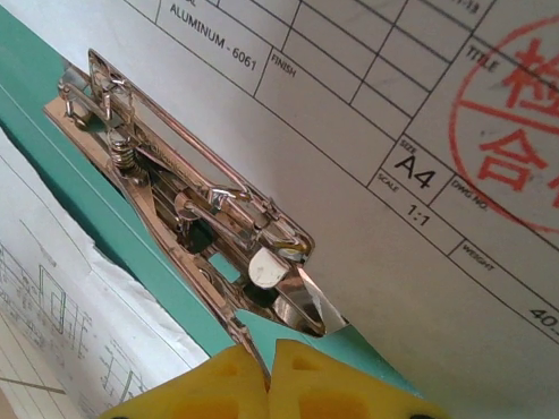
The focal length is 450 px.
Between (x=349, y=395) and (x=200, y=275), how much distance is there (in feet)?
0.162

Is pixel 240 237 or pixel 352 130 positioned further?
pixel 240 237

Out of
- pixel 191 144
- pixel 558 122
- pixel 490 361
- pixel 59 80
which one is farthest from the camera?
pixel 59 80

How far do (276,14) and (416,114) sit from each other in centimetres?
2.8

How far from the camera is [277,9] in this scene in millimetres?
70

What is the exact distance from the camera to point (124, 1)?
91 millimetres

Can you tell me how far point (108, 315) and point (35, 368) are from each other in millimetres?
237

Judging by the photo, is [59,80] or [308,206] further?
[59,80]

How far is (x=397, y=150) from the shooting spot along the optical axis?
0.223 feet

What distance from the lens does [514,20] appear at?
5.2cm

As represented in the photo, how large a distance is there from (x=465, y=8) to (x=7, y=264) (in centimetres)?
27.1

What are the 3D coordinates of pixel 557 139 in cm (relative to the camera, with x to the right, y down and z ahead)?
(3.3, -0.8, 5.4)

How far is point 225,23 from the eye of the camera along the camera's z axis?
78mm

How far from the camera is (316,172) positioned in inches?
3.11

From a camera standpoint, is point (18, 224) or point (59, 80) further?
point (18, 224)

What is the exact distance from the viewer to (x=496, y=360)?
73 millimetres

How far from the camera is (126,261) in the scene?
14.4cm

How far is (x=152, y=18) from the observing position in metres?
0.088

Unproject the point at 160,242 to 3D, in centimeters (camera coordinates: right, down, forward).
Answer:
(-3.0, 0.8, 11.1)

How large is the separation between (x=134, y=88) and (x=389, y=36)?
0.204ft

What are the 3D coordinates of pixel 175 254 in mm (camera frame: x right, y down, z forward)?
(-26, 11, 109)

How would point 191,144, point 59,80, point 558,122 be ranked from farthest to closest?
point 59,80
point 191,144
point 558,122
